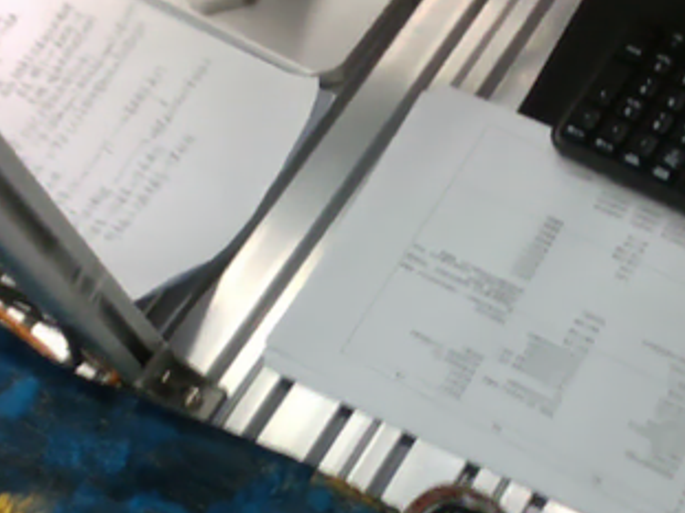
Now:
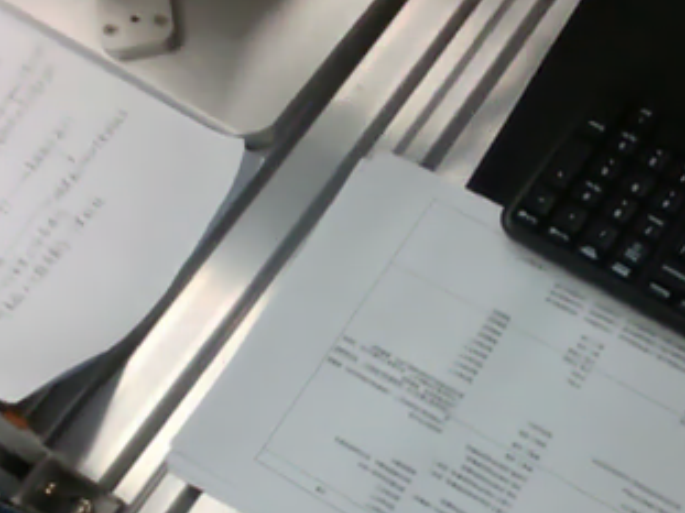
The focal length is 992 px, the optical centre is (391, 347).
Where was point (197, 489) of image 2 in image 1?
[289, 380]
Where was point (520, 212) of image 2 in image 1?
[569, 128]
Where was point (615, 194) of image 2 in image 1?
[653, 109]
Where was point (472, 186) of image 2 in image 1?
[523, 110]
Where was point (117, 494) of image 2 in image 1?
[222, 384]
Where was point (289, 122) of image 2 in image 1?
[356, 63]
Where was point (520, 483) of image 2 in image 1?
[577, 363]
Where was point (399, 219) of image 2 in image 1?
[459, 142]
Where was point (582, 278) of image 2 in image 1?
[626, 185]
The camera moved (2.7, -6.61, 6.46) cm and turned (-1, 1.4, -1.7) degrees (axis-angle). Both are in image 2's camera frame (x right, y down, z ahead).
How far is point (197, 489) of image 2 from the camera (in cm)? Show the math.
In image 1: (289, 380)
Lens distortion: small
With the camera's turn undone = (289, 380) rotated by (1, -1.4, 1.7) degrees = (264, 359)
Disparity in y = 359 − 489 = -130 px
Pixels from centre = 359 − 347 = 12 px
Depth = (focal length × move down − pixels from centre × move ahead) ÷ disparity = (992 × (-6.61) − 12 × 6.46) ÷ (-130) = (-6557.12 − 77.52) ÷ (-130) = -6634.64 ÷ (-130) = 51.0 cm
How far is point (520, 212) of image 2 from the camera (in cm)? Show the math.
In image 1: (569, 128)
Lens distortion: small
With the camera's turn undone = (569, 128) rotated by (1, -1.4, 1.7) degrees = (551, 116)
Disparity in y = 116 − 212 = -96 px
Pixels from centre = 116 − 347 = -231 px
Depth = (focal length × move down − pixels from centre × move ahead) ÷ disparity = (992 × (-6.61) − (-231) × 6.46) ÷ (-96) = (-6557.12 − (-1492.26)) ÷ (-96) = -5064.86 ÷ (-96) = 52.8 cm
